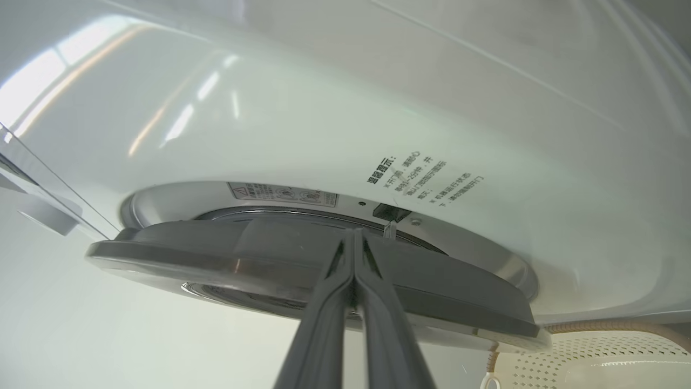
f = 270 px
Prompt: Let me know the depth of the spot at pixel <134, 140>.
Response: About 12.8 centimetres from the camera.

Prompt: Does the spot at pixel <252, 50> appear closer to the camera than the spot at pixel <98, 136> in this picture? (Y/N)
Response: Y

Prompt: Please tell me the depth of the spot at pixel <55, 67> as seen from the camera.
Response: About 10.2 centimetres from the camera.

Prompt: Order the spot at pixel <70, 80> and the spot at pixel <151, 21> by distance to the camera: which is closest?
Response: The spot at pixel <151, 21> is in front.

Prompt: Estimate the real-world distance between the spot at pixel <55, 67> and the spot at pixel <70, 80>.
Response: 0.7 centimetres or so.

